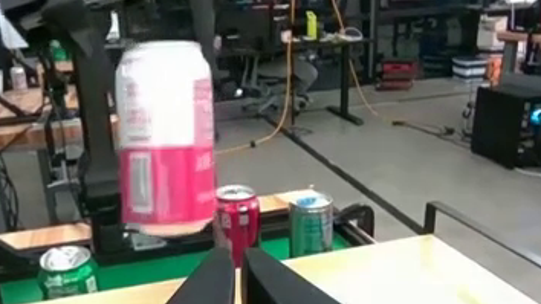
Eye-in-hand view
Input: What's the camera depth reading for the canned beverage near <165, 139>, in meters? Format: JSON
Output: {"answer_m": 0.29}
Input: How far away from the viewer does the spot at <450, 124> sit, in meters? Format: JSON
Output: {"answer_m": 3.17}
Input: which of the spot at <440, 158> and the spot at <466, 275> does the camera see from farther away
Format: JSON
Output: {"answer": "spot at <440, 158>"}
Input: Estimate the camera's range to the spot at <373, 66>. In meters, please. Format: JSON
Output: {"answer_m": 2.45}
